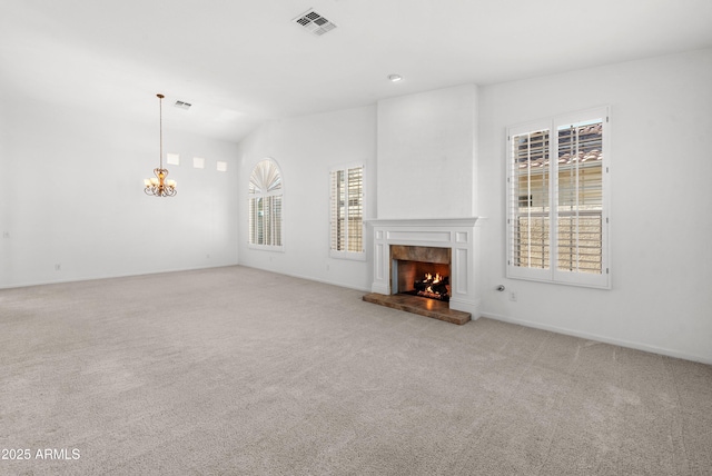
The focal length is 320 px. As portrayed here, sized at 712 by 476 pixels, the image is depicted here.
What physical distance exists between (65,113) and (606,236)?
9610mm

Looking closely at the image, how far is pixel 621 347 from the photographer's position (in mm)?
3316

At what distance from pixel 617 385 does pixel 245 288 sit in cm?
545

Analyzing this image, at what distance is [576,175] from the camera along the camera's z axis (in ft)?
11.7

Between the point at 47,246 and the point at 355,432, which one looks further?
the point at 47,246

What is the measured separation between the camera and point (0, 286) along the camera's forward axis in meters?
6.09

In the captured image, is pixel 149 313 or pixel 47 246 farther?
pixel 47 246

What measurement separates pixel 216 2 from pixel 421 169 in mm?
3068

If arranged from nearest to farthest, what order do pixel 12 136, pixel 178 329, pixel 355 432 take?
pixel 355 432, pixel 178 329, pixel 12 136

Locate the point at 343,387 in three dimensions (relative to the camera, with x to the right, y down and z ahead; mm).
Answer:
(-98, 1140, 2443)

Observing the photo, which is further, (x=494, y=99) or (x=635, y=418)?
(x=494, y=99)

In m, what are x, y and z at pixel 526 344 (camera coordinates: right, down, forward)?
(1.78, 1.11, 3.34)

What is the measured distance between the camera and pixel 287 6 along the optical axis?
298 centimetres

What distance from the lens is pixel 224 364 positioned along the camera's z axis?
112 inches

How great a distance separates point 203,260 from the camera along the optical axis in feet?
28.6

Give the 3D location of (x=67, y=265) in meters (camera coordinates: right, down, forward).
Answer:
(-6.08, 0.57, 6.75)

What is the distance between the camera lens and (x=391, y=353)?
3096 mm

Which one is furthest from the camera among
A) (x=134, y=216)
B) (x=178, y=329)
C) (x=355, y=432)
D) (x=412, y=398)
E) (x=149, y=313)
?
(x=134, y=216)

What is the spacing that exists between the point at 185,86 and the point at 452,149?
425 cm

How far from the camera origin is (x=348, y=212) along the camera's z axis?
20.0 feet

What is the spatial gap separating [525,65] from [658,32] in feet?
3.61

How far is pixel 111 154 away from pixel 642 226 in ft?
31.1

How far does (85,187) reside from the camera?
6.92 m
